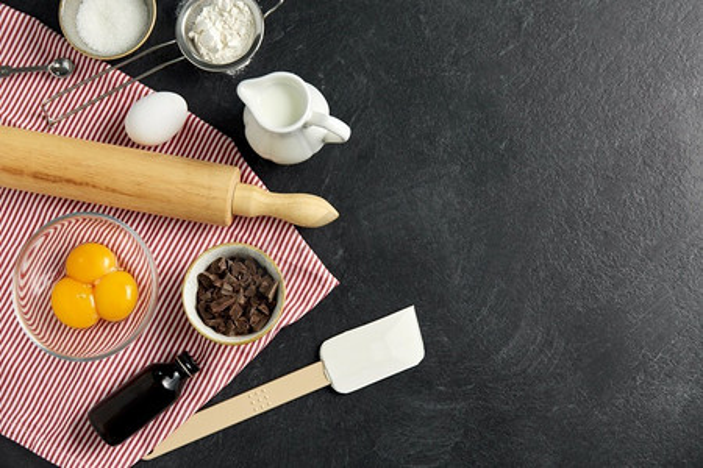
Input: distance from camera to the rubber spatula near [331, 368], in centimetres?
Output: approximately 106.4 centimetres
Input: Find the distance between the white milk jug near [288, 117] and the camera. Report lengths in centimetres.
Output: approximately 99.1 centimetres
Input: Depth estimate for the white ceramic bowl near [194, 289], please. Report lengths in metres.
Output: approximately 1.035 metres
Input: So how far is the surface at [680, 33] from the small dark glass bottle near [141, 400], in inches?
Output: approximately 23.3 inches
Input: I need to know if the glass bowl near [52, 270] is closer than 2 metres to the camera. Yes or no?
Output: yes
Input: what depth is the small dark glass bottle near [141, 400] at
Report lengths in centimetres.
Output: approximately 103.2 centimetres
